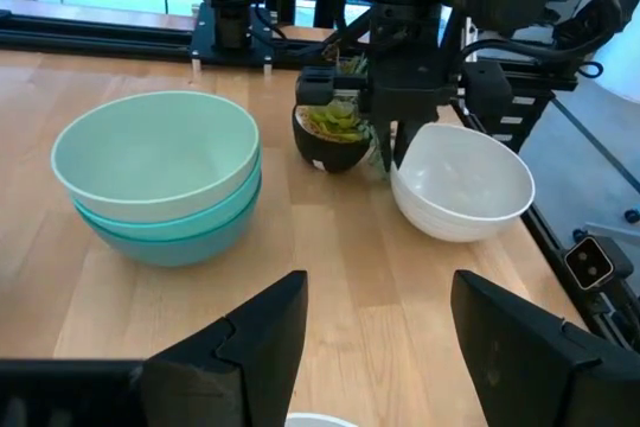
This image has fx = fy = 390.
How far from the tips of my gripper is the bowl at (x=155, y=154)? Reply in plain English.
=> 320 mm from the fingertips.
